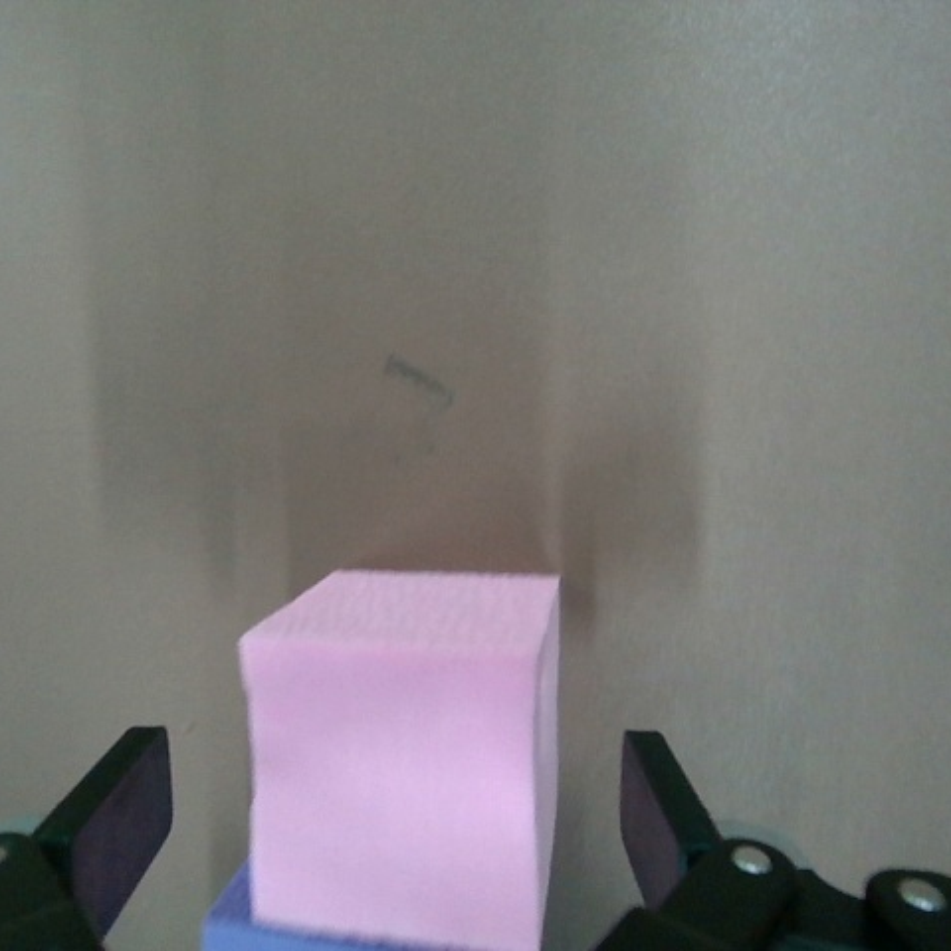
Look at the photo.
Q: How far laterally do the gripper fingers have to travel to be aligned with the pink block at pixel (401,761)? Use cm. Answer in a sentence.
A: Relative to the jaws, the side-to-side position of the pink block at pixel (401,761) is 0.2cm right.
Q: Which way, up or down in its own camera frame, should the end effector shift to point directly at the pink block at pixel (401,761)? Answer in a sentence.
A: For the fingers to point right at the pink block at pixel (401,761), the wrist-cam view says move up.
